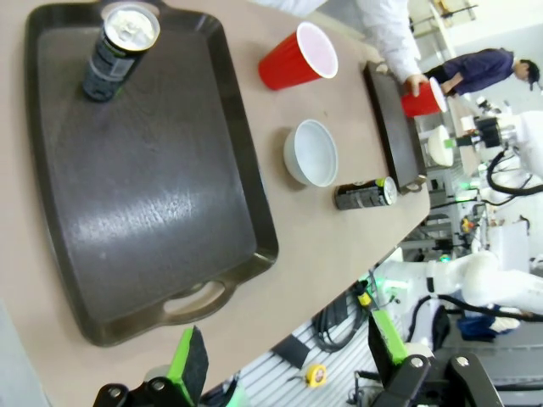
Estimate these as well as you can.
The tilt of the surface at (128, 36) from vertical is 87°.
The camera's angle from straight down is 45°.
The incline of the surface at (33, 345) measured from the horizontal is 0°.
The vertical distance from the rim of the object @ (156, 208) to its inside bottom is 0.8 inches.
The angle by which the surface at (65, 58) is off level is 1°.
